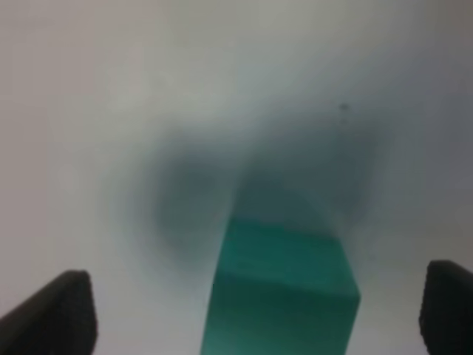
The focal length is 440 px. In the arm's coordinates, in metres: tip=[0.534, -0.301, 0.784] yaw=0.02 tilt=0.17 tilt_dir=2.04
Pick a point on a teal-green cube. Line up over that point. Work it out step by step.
Teal-green cube: at (281, 296)
Going straight down, the gripper lands at: (252, 294)
Offset right in the picture: about 0.007 m
Offset up in the picture: about 0.001 m
Picture right, in the arm's axes = (cos(yaw), sin(yaw)) = (cos(0.02), sin(0.02)) = (1.000, 0.020)
Picture up, in the arm's axes = (-sin(yaw), cos(yaw)) = (-0.020, 1.000)
Move = offset right * picture right + offset up * picture up = 0.007 * (1.000, 0.020) + 0.001 * (-0.020, 1.000) = (0.007, 0.001) m
Goal = tip + move = (0.534, -0.301) + (0.007, 0.001) = (0.541, -0.300) m
Length of the move = sqrt(0.007^2 + 0.001^2) = 0.007 m
Lined up to begin with (within 0.02 m)? 0.007 < 0.02, so yes
